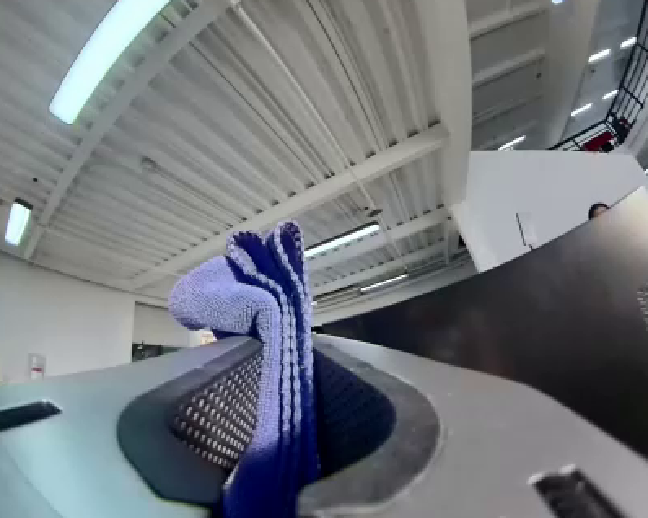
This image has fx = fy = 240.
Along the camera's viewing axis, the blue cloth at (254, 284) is 0.09 m out.
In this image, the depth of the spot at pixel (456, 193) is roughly 3.17 m.
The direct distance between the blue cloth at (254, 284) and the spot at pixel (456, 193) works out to 3.71 m.
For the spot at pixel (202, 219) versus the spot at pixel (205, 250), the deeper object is the spot at pixel (205, 250).
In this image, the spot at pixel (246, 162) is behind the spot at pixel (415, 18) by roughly 0.92 m.
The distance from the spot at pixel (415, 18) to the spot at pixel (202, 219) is 2.99 m.
